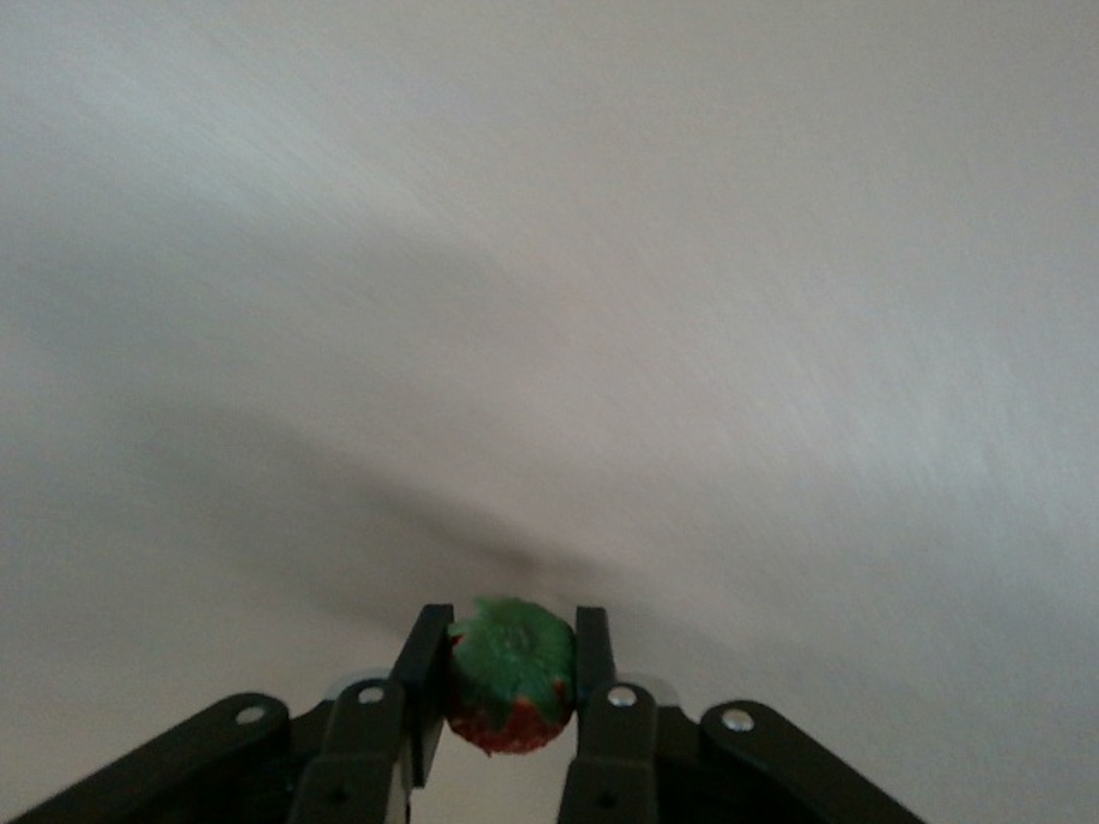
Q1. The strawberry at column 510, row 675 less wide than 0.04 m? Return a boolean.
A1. True

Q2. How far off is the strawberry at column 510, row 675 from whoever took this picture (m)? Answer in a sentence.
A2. The camera's distance to the strawberry at column 510, row 675 comes out to 0.129 m.

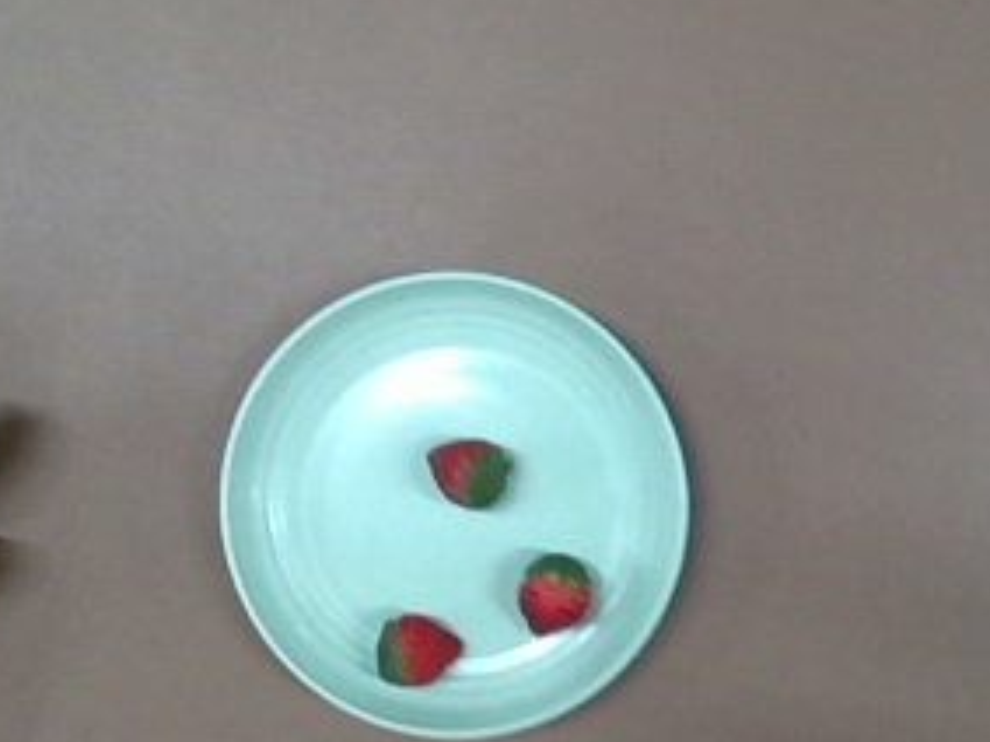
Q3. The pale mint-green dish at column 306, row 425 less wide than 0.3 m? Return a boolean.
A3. True

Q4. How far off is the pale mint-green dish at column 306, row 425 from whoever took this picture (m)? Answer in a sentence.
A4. The camera's distance to the pale mint-green dish at column 306, row 425 comes out to 0.589 m.

